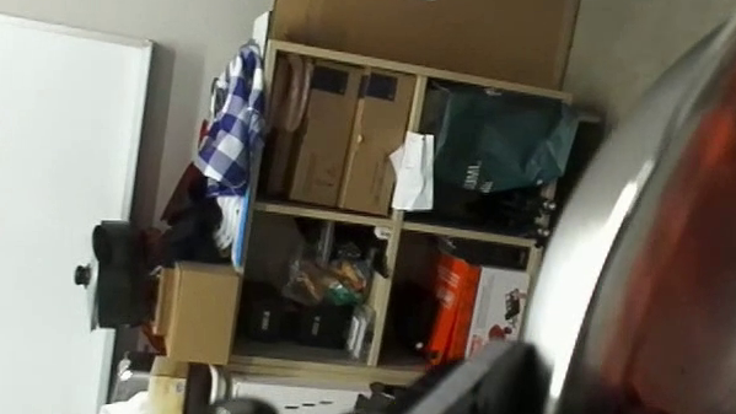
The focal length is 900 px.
Figure out the depth difference between the spot at (x=611, y=89) and the closer spot at (x=499, y=369)
Measure in m. Roughly is fine.
approx. 1.9 m
In this picture, how far from the camera is the spot at (x=146, y=311), in m? Roughly is fine.
approx. 2.2 m
Could you tell me how far apart the spot at (x=499, y=369) and the spot at (x=413, y=332) really are, in m? Roughly is fine.
approx. 1.9 m
